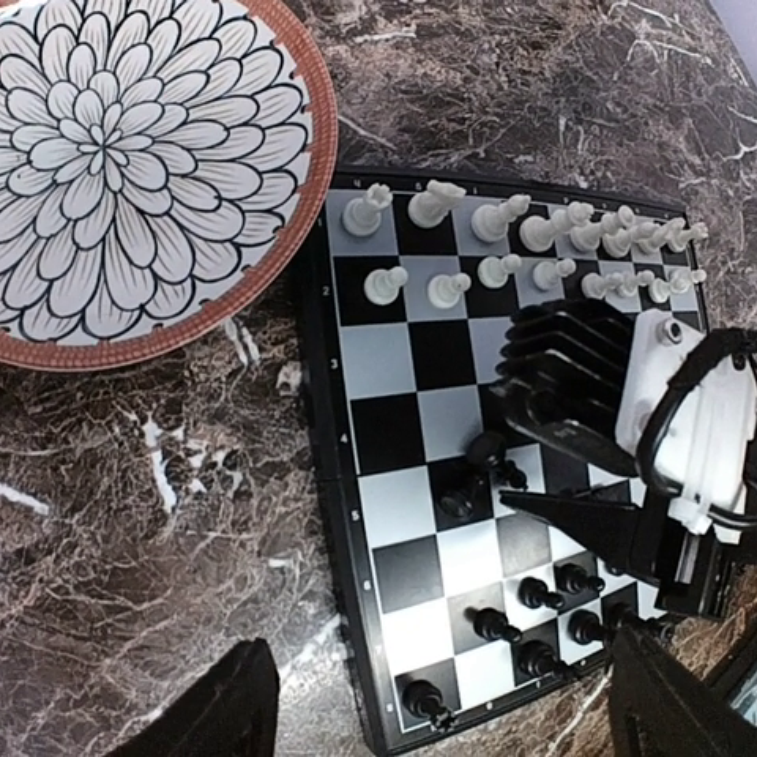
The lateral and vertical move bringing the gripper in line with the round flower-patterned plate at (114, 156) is 14.2 cm left and 9.7 cm up.
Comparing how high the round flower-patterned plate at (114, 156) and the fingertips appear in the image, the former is higher.
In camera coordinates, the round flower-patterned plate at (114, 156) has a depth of 19.6 cm.
